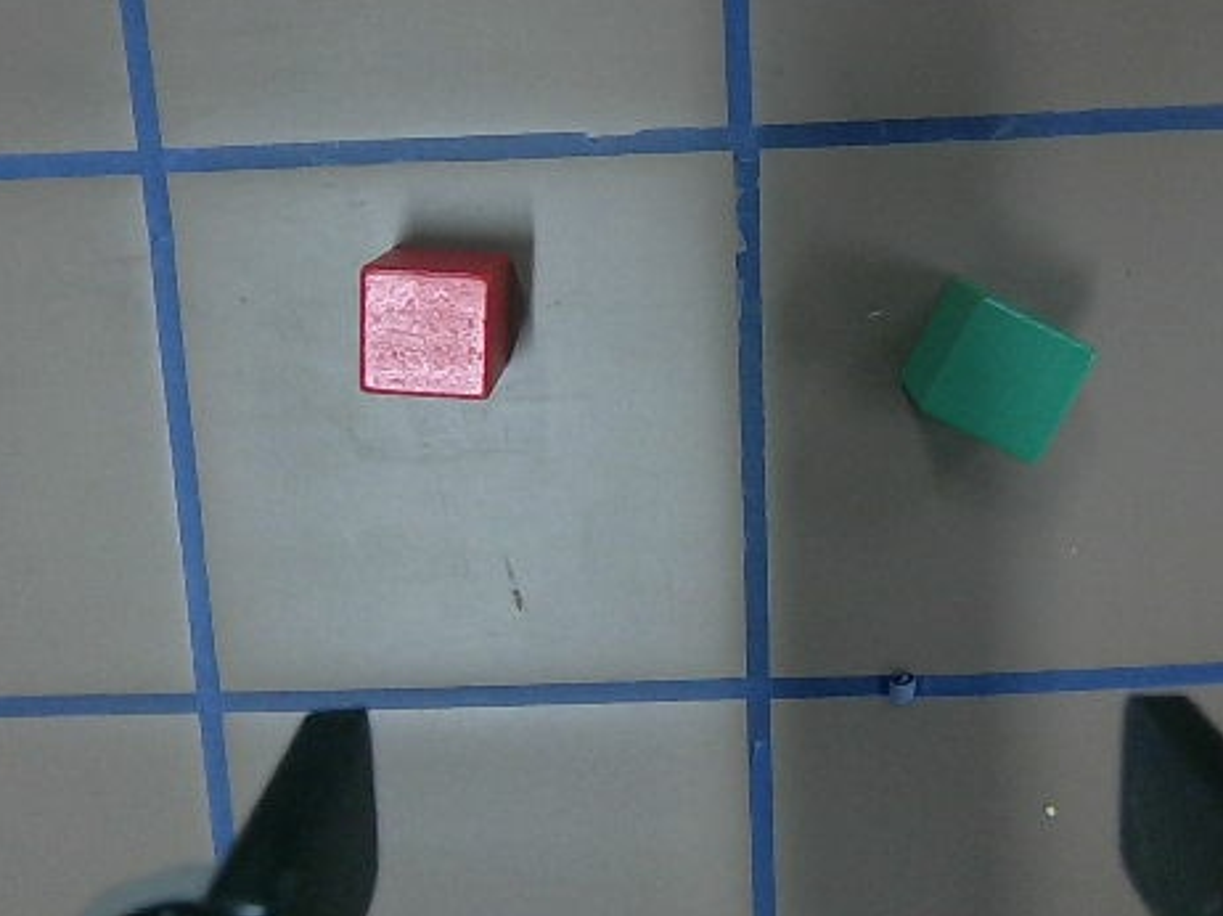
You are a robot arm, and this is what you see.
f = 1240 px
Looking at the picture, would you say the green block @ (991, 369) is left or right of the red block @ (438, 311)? Right.
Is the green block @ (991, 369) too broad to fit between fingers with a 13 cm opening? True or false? False.
